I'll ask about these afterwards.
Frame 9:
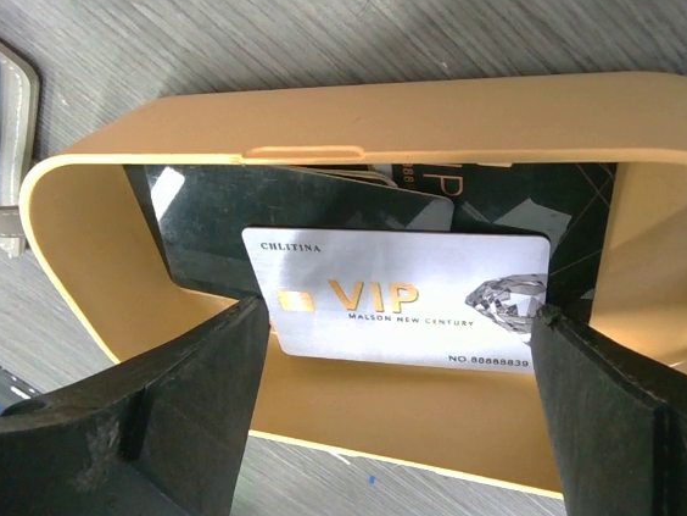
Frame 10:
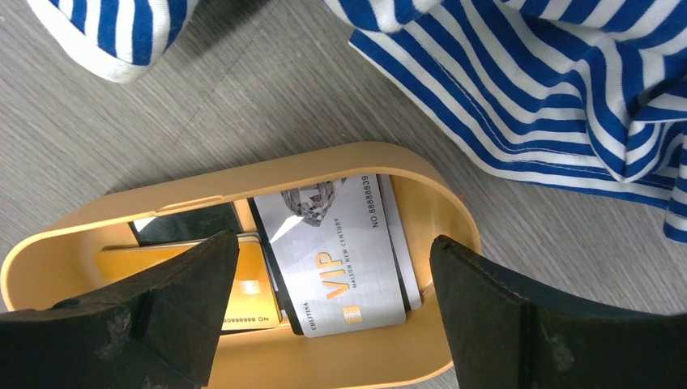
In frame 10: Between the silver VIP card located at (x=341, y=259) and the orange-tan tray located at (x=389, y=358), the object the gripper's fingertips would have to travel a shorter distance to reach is the silver VIP card.
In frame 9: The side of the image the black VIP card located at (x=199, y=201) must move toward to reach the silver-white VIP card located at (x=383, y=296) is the right.
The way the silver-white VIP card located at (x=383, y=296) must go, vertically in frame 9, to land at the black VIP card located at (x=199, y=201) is up.
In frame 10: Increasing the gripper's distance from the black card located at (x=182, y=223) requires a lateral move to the right.
